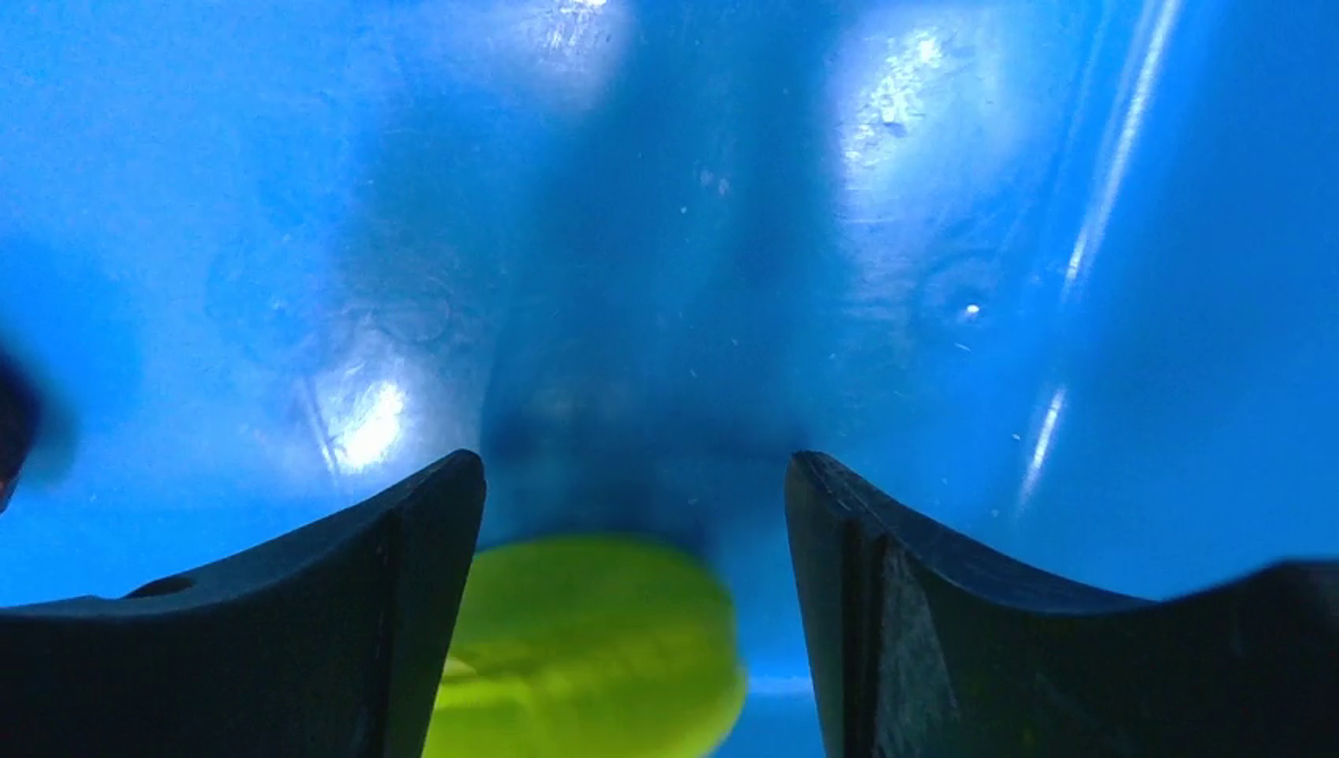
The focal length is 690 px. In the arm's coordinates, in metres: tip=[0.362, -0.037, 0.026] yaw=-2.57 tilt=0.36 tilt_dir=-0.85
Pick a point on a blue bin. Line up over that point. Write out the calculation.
Blue bin: pixel (633, 243)
Going straight down, the gripper lands at: (635, 446)
Error right in the picture ~ 0.001 m
Error up in the picture ~ 0.047 m
Picture right, in the arm's axes = (cos(yaw), sin(yaw)) = (cos(-2.57), sin(-2.57)) = (-0.841, -0.541)
Picture up, in the arm's axes = (-sin(yaw), cos(yaw)) = (0.541, -0.841)
Move = error right * picture right + error up * picture up = 0.001 * (-0.841, -0.541) + 0.047 * (0.541, -0.841) = (0.025, -0.040) m
Goal = tip + move = (0.362, -0.037) + (0.025, -0.040) = (0.387, -0.077) m
Distance to move = sqrt(0.025**2 + (-0.040)**2) = 0.047 m
Already lined up (within 0.02 m)? 0.047 >= 0.02, so no
